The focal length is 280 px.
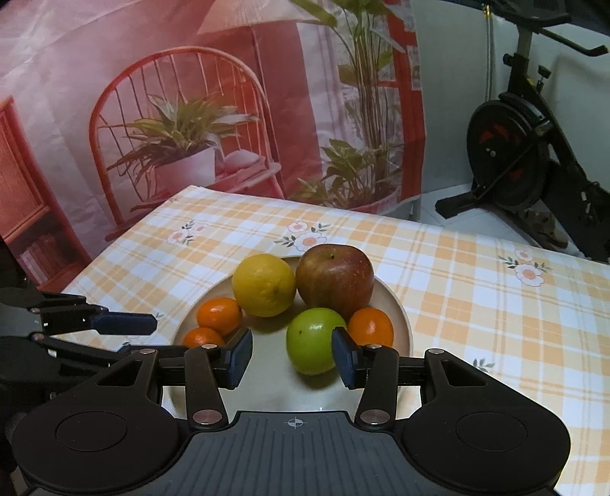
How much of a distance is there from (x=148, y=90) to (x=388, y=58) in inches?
24.32

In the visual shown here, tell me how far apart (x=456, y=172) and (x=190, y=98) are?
51.62 inches

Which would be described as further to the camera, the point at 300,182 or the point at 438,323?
the point at 300,182

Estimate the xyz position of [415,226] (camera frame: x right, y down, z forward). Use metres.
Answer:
(0.159, -0.051, 0.339)

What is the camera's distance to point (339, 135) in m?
0.694

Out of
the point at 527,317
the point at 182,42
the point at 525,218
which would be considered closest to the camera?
the point at 527,317

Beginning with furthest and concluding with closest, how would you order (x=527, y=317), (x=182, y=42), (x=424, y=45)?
(x=424, y=45) > (x=182, y=42) > (x=527, y=317)

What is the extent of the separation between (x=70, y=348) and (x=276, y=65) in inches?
25.74

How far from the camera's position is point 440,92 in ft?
3.233

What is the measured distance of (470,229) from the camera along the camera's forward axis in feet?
3.426

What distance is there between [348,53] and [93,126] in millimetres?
626

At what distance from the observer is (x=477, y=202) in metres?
1.117

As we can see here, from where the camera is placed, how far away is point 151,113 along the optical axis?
0.482m

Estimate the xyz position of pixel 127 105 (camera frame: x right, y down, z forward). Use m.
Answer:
(-0.342, -0.335, 0.447)

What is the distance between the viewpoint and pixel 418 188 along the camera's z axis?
2.997ft

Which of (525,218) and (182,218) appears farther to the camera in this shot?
(525,218)

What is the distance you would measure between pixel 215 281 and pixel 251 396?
15.6 cm

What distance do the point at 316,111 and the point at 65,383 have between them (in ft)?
2.358

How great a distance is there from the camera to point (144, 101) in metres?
0.461

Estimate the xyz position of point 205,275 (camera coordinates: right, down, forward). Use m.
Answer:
(-0.105, 0.010, 0.336)

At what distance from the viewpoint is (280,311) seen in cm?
24.1

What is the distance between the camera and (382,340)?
192 mm

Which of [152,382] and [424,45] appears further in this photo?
[424,45]
